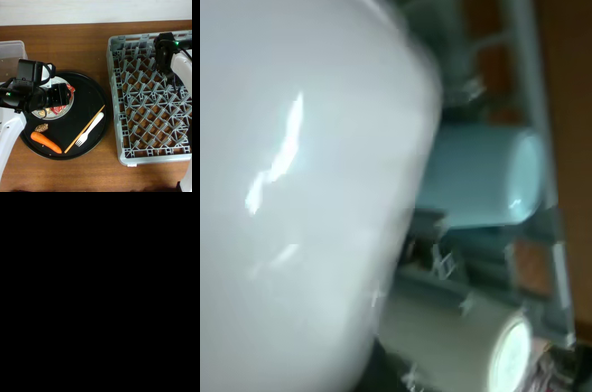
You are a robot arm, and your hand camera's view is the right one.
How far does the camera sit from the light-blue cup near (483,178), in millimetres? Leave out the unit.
212
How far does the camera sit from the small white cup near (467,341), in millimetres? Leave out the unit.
214
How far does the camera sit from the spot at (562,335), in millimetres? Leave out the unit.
311
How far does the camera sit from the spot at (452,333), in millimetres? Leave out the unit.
219
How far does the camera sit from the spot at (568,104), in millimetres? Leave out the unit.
247
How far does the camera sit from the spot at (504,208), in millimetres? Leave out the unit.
214
